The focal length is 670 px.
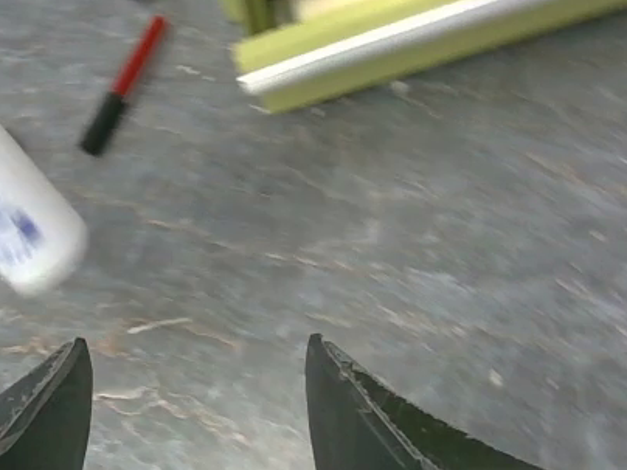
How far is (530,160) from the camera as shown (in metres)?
0.323

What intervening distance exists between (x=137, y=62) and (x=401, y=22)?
0.591ft

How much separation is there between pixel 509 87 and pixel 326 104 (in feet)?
0.291

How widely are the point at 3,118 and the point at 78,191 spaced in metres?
0.098

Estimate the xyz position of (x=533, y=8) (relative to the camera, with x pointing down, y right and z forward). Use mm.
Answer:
(-97, 92, 315)

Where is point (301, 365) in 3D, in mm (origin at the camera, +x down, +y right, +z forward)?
(58, -6, 300)

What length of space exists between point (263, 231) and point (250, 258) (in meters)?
0.015

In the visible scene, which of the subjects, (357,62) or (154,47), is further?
(154,47)

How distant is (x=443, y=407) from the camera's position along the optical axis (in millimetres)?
279

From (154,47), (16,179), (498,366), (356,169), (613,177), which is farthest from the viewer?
(154,47)

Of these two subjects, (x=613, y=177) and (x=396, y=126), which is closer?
(x=613, y=177)

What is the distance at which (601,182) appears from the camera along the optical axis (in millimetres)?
310

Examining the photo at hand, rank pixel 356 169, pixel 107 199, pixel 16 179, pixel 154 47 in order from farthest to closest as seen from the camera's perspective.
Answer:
pixel 154 47 → pixel 107 199 → pixel 356 169 → pixel 16 179

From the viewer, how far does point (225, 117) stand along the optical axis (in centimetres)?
38.0

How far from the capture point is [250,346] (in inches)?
12.17

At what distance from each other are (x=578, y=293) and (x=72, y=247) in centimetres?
21.2

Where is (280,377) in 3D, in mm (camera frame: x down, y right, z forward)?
(64, -16, 299)

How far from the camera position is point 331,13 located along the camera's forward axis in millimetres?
302

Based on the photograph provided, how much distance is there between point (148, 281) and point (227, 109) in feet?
0.360

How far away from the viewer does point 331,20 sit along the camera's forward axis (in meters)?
0.300

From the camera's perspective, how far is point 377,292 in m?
0.309

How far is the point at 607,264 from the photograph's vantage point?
0.959ft

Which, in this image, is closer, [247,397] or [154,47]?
[247,397]
